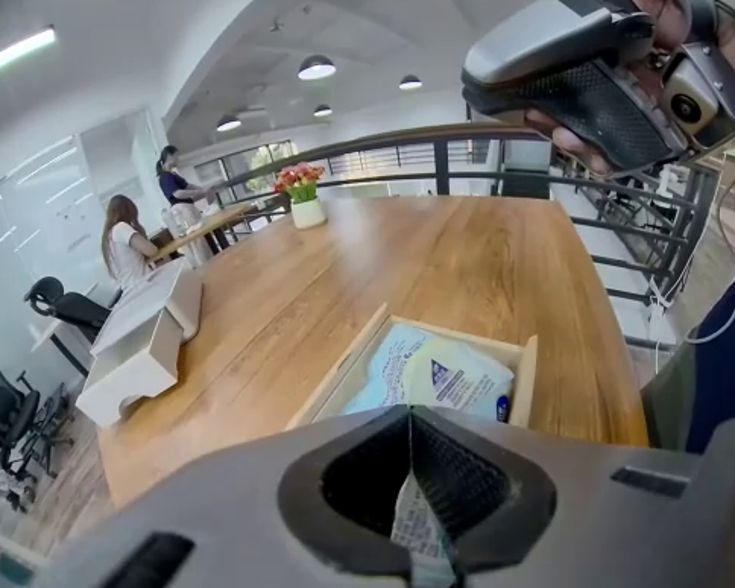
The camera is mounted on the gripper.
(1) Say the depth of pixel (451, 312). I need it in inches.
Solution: Roughly 11 inches from the viewpoint.
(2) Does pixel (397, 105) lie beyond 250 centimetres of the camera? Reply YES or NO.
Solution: YES.
